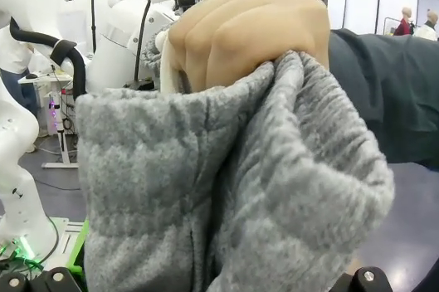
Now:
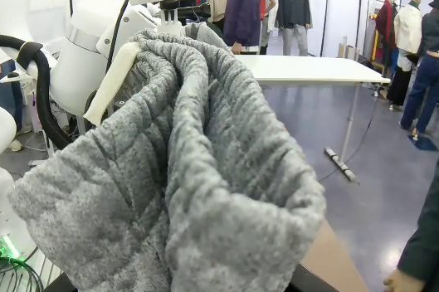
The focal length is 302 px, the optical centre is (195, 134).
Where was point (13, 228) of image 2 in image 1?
[32, 229]
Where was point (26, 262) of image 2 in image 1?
[41, 264]
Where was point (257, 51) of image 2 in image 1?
hidden
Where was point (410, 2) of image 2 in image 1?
[426, 23]
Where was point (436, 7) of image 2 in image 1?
out of view
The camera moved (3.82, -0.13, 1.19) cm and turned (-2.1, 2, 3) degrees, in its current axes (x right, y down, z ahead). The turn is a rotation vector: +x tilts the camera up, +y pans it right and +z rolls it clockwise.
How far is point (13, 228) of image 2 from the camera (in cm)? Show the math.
Same point in image 1: (32, 229)
Lens distortion: too large to triangulate
Depth by eye ~ 67.6 cm
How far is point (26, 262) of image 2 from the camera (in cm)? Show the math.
Same point in image 1: (41, 264)
Lens distortion: too large to triangulate
Depth by eye ~ 68.3 cm
